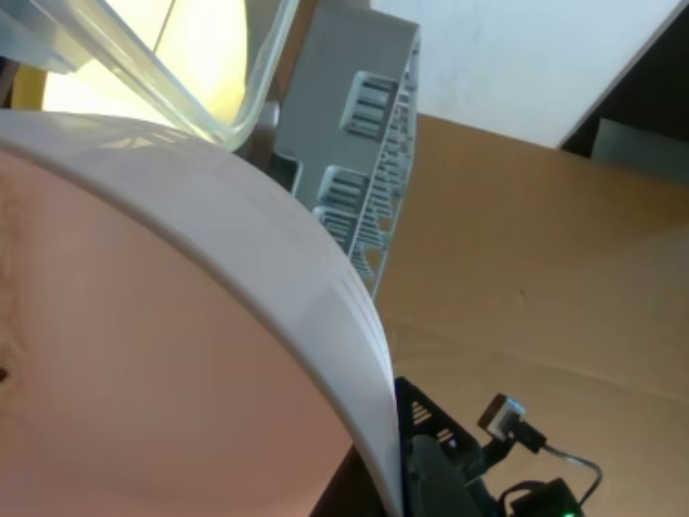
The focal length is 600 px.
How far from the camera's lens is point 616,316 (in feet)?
3.857

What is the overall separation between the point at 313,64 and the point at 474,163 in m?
0.702

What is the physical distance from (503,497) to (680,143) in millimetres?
949

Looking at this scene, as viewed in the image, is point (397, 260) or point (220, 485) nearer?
point (220, 485)

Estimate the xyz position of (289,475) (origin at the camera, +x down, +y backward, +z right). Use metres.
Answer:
(0.052, -0.144, -0.013)

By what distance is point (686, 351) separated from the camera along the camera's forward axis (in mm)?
1164

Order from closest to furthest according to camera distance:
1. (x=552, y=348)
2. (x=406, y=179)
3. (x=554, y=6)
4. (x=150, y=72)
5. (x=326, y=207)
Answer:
(x=150, y=72)
(x=326, y=207)
(x=554, y=6)
(x=406, y=179)
(x=552, y=348)

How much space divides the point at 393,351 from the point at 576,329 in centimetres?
37.5

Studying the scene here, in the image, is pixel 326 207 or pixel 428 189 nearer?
pixel 326 207

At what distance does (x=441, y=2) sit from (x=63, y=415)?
72.7 cm

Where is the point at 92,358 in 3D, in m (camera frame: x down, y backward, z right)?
(0.025, -0.152, -0.062)

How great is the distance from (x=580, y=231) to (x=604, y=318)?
186mm

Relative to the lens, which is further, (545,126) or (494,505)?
(545,126)

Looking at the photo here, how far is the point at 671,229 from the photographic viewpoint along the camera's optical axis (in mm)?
1176

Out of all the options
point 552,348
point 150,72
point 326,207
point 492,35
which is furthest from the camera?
point 552,348

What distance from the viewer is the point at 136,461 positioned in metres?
0.156

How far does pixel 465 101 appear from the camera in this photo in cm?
106.8

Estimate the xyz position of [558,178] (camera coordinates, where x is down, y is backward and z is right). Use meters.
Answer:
(-0.165, -1.191, 0.441)

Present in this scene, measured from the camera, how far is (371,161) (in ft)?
1.806

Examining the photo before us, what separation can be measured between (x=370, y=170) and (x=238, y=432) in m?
0.422

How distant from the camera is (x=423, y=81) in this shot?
1032mm

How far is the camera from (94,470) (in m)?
0.154

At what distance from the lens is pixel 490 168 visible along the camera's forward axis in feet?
3.926
